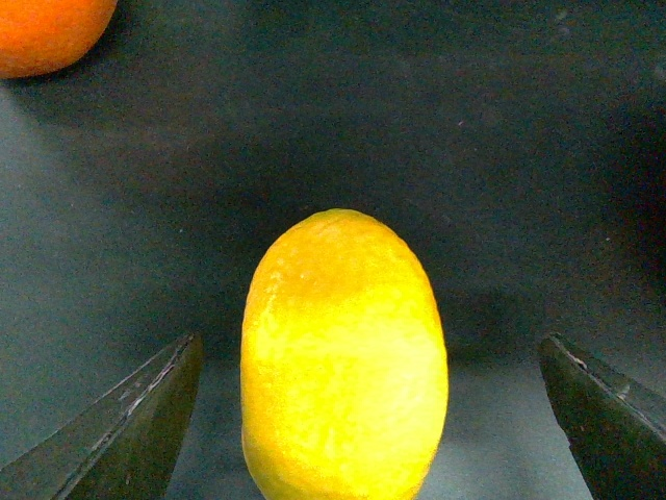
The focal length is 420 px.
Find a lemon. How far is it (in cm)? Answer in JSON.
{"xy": [343, 359], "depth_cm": 8.3}
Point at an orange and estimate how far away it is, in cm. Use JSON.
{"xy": [47, 31], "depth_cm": 14.8}
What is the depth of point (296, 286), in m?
0.090
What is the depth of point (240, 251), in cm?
15.0
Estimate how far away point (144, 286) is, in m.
0.145
